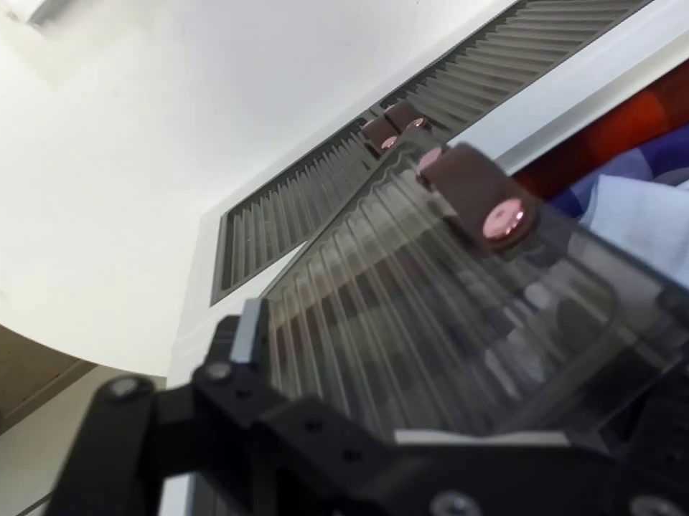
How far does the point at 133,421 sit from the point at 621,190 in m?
0.30

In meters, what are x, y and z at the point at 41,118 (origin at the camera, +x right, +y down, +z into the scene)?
(-0.344, -0.159, 0.578)

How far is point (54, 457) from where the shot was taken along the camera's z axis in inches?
49.67

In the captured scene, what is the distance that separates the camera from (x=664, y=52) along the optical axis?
1.063 ft

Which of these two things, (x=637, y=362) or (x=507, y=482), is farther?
(x=637, y=362)

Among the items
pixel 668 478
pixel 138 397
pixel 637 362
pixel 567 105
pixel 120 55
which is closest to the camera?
pixel 668 478

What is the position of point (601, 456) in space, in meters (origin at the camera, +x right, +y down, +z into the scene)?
(0.046, 0.036, 0.098)

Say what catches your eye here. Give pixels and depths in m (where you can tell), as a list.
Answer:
- rivet (504, 219)
- counter (66, 179): 0.611 m

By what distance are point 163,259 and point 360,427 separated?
2.056ft

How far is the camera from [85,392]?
151.9 cm

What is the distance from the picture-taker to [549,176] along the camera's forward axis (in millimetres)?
351

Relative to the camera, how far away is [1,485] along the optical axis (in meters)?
1.32

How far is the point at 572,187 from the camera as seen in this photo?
34.5 centimetres

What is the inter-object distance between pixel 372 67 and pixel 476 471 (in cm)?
59.2

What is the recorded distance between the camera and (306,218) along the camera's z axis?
451 millimetres

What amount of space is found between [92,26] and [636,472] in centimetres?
62.6

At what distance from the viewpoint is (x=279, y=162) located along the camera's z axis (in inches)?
24.97

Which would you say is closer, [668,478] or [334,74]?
[668,478]
